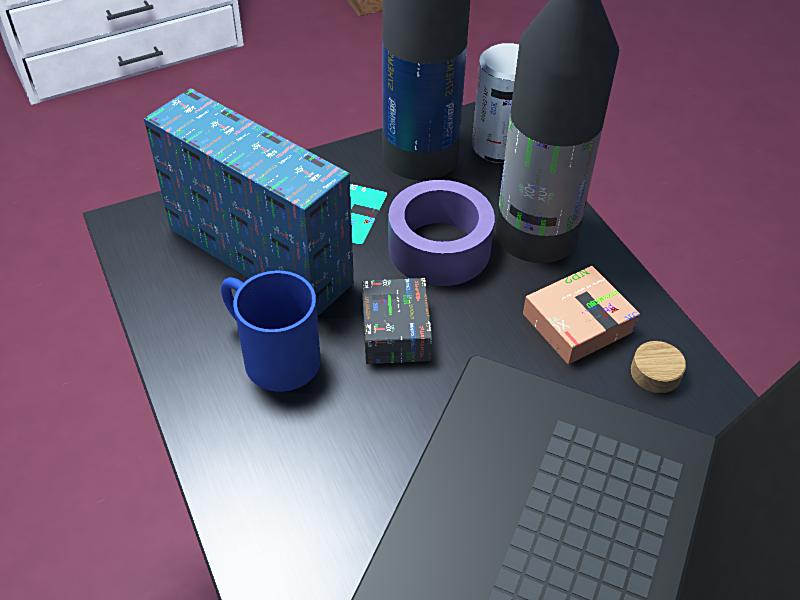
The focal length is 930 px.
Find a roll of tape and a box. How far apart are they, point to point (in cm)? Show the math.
Roll of tape: at (441, 210), depth ≈ 99.0 cm
Box: at (580, 314), depth ≈ 88.5 cm
Difference across the image ≈ 16.8 cm
Depth difference = 99.0 - 88.5 = 10.5 cm
Total distance = √(difference across the image² + depth difference²) = √(16.8² + 10.5²) = 19.8 cm
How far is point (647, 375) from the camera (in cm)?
84.8
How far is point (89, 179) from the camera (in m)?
2.190
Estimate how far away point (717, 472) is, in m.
0.765
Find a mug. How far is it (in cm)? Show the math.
Position in the image: (276, 309)
Edge pixels: (264, 272), (284, 390)
Size in the image = √((284 - 264)² + (390 - 272)²) = 120 px
Actual size ≈ 11.0 cm
Depth = focal length · actual size / size in the image = 930 · 11.0 / 120 = 85.2 cm
